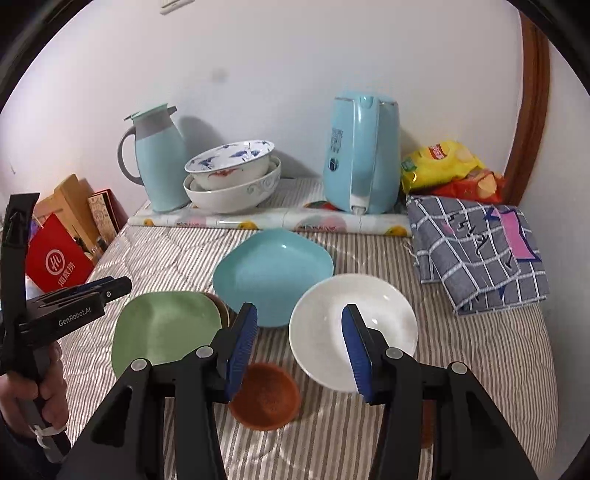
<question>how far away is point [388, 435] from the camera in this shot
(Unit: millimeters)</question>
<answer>40 mm</answer>
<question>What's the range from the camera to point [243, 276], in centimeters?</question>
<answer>31.7 cm</answer>
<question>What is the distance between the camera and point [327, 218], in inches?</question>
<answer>14.0 in</answer>
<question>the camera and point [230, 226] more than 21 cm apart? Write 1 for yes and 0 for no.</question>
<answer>1</answer>
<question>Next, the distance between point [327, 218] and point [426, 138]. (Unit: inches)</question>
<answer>12.2 in</answer>
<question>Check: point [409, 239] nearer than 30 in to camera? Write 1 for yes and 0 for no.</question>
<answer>1</answer>
